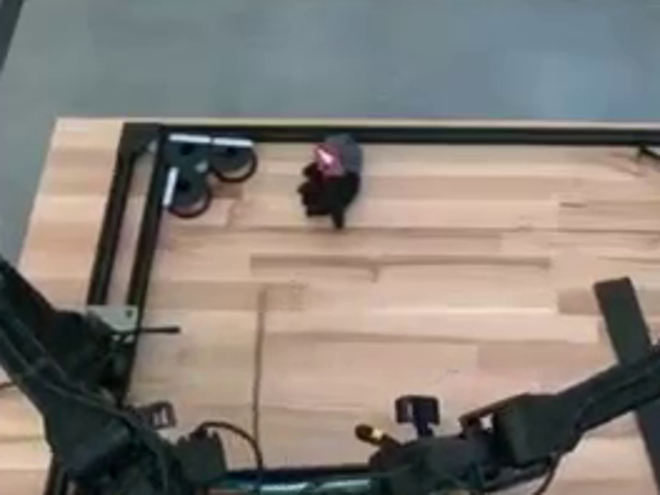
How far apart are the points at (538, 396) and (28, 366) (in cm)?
46.7
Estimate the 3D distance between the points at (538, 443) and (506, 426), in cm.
3.9
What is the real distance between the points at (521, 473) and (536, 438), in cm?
3.9
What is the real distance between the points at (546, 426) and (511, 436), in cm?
3.9
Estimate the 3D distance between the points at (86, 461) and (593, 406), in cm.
46.8
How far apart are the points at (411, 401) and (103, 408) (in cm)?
33.8
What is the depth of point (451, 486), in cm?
78.5
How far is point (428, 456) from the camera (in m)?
0.765
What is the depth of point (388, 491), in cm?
84.0
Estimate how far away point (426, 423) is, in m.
0.925
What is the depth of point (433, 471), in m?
0.764
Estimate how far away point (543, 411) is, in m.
0.772
